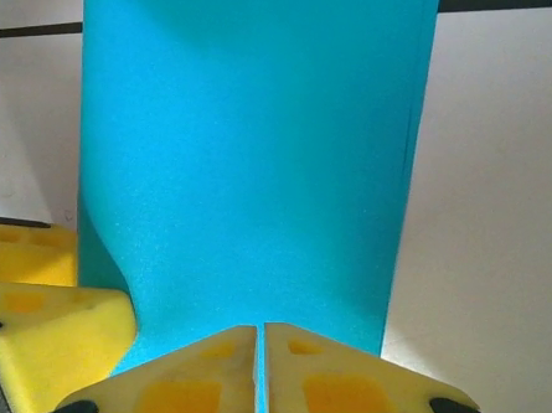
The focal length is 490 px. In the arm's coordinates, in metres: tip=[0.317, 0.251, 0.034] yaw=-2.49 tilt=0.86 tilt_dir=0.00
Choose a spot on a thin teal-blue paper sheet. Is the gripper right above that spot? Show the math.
Thin teal-blue paper sheet: at (258, 30)
Where the gripper would land: (325, 322)
Gap right in the image: about -0.011 m
Gap up in the image: about 0.066 m
Image right, in the arm's axes = (cos(yaw), sin(yaw)) = (cos(-2.49), sin(-2.49)) = (-0.795, -0.606)
Image up, in the arm's axes = (-sin(yaw), cos(yaw)) = (0.606, -0.795)
Move = gap right * image right + gap up * image up = -0.011 * (-0.795, -0.606) + 0.066 * (0.606, -0.795) = (0.049, -0.046) m
New position = tip + move = (0.317, 0.251) + (0.049, -0.046) = (0.366, 0.205) m
Distance to move = sqrt(0.049^2 + (-0.046)^2) = 0.067 m
Lined up (within 0.02 m)? 0.067 >= 0.02, so no
